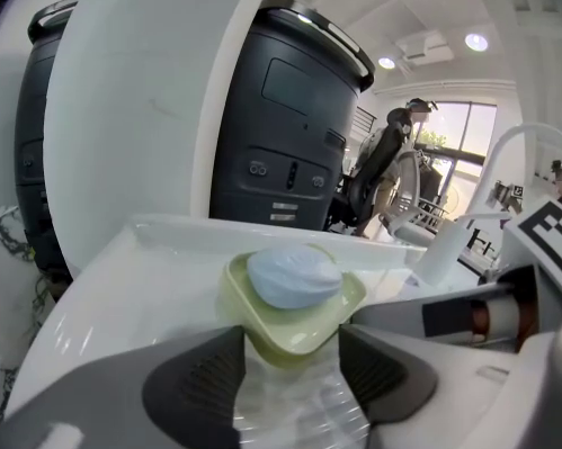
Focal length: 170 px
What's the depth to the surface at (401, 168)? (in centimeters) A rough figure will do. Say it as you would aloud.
One hundred two centimetres.
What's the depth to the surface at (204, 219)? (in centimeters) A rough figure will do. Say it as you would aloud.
Eighteen centimetres.
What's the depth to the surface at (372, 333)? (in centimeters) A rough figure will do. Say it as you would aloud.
Six centimetres.
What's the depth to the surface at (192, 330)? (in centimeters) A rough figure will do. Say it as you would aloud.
Nine centimetres.
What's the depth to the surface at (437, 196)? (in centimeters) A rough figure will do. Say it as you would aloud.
Two hundred eleven centimetres.
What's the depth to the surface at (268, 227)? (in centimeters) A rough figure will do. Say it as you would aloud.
Twenty centimetres.
